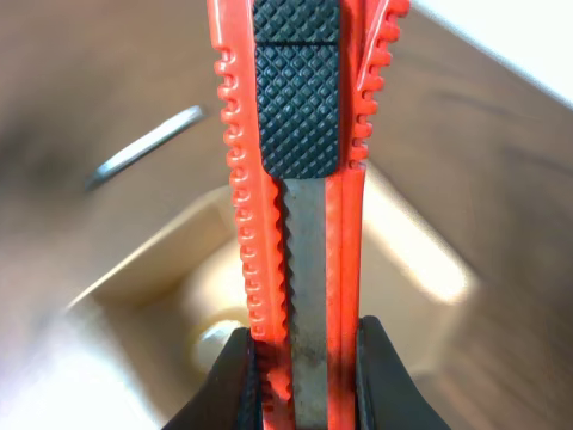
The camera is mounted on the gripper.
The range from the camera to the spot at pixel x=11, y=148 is 18.3 inches.
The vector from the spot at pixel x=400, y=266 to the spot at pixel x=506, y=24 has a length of 11.2 inches.
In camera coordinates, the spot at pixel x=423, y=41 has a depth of 18.5 inches.
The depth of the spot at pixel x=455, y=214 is 15.6 inches.
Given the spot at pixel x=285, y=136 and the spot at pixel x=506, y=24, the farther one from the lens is the spot at pixel x=506, y=24.
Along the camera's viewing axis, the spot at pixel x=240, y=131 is 2.7 inches out.
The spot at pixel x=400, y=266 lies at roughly 15.1 inches from the camera.
